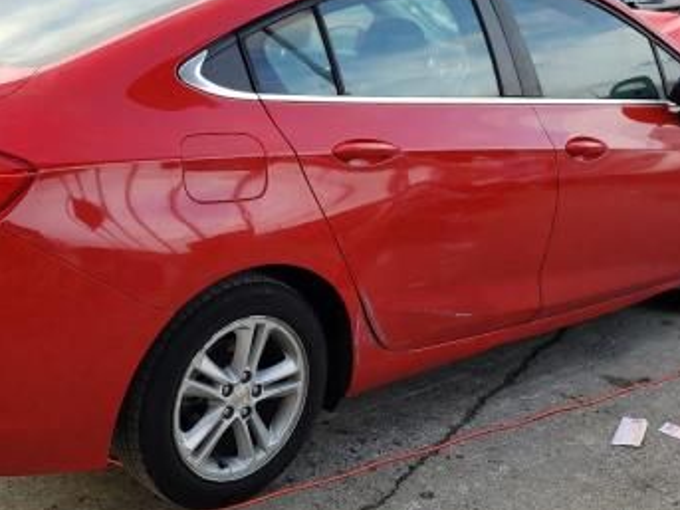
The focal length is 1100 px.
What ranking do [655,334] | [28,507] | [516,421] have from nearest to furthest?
1. [28,507]
2. [516,421]
3. [655,334]

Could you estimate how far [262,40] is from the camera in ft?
9.87

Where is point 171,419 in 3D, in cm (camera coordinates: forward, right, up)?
(287, -44, -43)

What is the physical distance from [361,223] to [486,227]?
55 centimetres

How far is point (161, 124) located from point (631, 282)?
2246 mm

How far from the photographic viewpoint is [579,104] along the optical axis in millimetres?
3839

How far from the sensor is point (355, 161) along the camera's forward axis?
122 inches

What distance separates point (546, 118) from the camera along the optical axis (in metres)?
3.69

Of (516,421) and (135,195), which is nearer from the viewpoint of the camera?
(135,195)

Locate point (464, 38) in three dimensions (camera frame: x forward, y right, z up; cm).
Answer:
(356, 40, 70)

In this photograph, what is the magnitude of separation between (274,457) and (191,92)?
110 cm

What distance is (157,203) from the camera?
8.72 ft

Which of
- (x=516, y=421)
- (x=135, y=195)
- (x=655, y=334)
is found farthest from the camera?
(x=655, y=334)

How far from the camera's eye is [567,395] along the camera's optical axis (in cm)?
405

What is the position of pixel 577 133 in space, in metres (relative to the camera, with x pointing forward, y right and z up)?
(3.77, 0.81, 0.41)

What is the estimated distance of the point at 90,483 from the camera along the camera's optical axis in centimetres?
325

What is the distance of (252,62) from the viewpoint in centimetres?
297

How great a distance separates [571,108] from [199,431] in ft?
5.69

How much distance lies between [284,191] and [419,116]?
1.93 ft

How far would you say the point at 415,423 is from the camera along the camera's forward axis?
148 inches

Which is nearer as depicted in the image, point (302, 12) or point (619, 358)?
point (302, 12)

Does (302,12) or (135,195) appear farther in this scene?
(302,12)

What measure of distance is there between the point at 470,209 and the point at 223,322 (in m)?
0.95
